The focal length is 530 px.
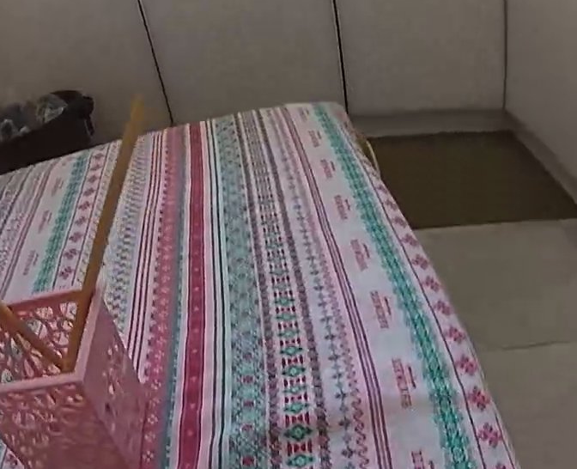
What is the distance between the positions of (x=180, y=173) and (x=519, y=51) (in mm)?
897

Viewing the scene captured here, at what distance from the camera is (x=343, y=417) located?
11.82 inches

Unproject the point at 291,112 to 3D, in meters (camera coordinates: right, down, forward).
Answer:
(0.007, -0.157, 0.671)

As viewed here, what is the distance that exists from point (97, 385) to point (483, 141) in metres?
1.193

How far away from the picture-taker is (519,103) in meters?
1.144

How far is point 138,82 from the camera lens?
112.5cm

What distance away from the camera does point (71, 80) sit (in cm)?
110.1

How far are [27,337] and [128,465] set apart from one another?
96 millimetres

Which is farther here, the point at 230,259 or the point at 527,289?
the point at 527,289

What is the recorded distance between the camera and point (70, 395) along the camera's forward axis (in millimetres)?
231

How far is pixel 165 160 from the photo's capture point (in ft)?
2.006

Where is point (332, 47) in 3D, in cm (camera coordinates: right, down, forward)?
(10.7, -41.8, 112.7)

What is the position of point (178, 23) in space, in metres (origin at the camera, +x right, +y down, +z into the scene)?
(-0.215, -0.463, 1.062)

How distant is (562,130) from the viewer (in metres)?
0.972

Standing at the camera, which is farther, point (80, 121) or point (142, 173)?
point (80, 121)

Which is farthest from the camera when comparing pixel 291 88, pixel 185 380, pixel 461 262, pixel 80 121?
pixel 291 88

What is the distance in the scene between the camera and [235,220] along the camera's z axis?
1.626ft

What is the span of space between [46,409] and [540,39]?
111.0 centimetres

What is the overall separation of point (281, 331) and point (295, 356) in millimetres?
28

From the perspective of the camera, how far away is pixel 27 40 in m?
1.029

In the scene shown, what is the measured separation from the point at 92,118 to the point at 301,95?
48.0 cm

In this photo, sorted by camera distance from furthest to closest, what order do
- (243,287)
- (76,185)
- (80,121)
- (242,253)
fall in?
(80,121) > (76,185) > (242,253) > (243,287)

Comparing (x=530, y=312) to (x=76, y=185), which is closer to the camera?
(x=76, y=185)
